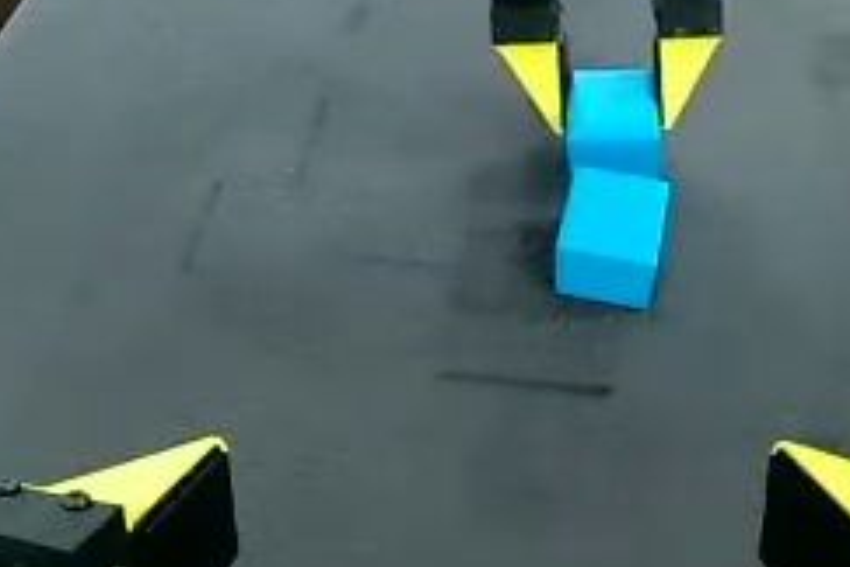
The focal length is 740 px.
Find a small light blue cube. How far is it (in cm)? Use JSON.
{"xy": [613, 218], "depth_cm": 21.6}
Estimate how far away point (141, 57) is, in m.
0.317
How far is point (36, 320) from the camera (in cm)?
23.8
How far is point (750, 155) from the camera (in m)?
0.262
